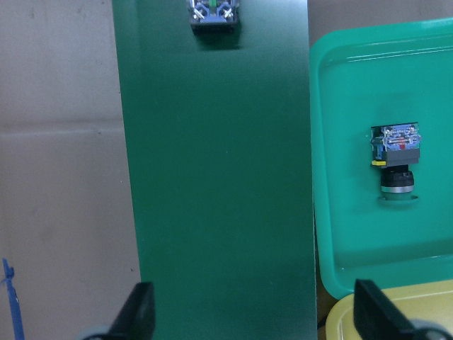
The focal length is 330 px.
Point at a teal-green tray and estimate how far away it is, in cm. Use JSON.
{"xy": [379, 74], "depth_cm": 32.5}
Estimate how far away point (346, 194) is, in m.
0.341
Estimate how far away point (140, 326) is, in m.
0.122
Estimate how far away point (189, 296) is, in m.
0.276
